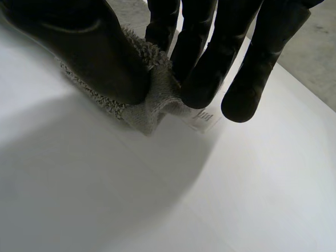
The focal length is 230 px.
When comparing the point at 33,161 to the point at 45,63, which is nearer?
the point at 33,161

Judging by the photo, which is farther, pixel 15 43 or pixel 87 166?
pixel 15 43

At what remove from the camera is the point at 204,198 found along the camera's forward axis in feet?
0.453

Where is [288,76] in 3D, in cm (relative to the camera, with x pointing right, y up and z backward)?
(28.2, 11.6, -52.2)

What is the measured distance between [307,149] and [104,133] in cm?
24.7

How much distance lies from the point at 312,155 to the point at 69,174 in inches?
10.58

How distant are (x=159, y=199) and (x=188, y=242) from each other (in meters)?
0.027

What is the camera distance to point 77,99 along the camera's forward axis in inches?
5.10

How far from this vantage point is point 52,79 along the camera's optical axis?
5.13 inches

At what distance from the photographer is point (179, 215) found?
123 millimetres

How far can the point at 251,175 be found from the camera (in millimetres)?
175

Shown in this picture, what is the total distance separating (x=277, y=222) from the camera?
160 mm

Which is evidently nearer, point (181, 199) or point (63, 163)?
point (63, 163)

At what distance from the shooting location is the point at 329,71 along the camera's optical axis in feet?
1.695

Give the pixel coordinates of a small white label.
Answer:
[204, 118]

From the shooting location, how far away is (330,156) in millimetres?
298

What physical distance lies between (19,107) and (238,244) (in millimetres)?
142

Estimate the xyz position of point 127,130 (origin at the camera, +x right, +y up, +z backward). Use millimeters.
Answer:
(-25, -2, -136)
